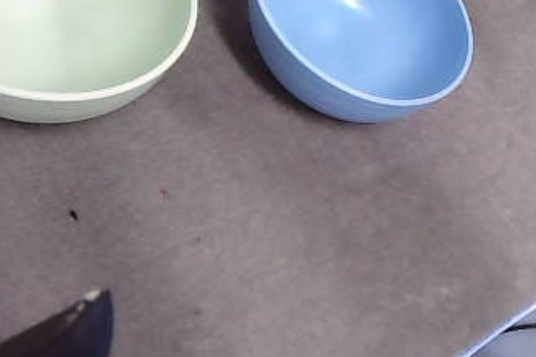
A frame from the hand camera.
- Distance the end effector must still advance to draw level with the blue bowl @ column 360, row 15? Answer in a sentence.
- Projected onto the approach axis, the distance from the fingertips to the blue bowl @ column 360, row 15 comes to 37.0 cm.
